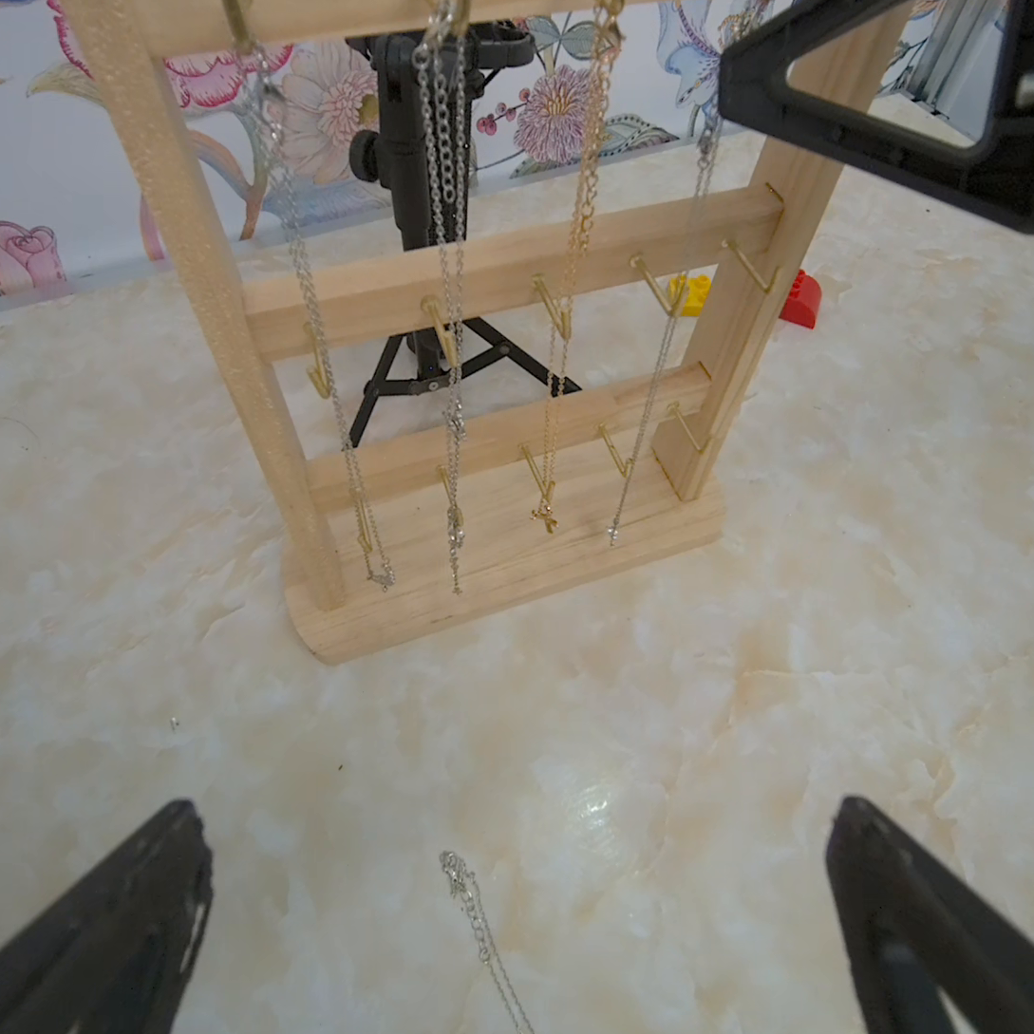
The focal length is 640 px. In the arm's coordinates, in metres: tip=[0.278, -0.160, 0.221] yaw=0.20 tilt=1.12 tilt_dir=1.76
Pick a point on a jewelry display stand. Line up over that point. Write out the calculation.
Jewelry display stand: at (506, 296)
Where the gripper would land: (501, 940)
Offset right in the picture ≈ -0.003 m
Offset up in the picture ≈ 0.169 m
Picture right, in the arm's axes = (cos(yaw), sin(yaw)) = (cos(0.20), sin(0.20)) = (0.980, 0.199)
Picture up, in the arm's axes = (-sin(yaw), cos(yaw)) = (-0.199, 0.980)
Move = offset right * picture right + offset up * picture up = -0.003 * (0.980, 0.199) + 0.169 * (-0.199, 0.980) = (-0.037, 0.165) m
Target = tip + move = (0.278, -0.160) + (-0.037, 0.165) = (0.241, 0.005) m
Length of the move = sqrt((-0.037)^2 + 0.165^2) = 0.169 m
Lined up before the move (within 0.02 m)? 0.169 >= 0.02, so no
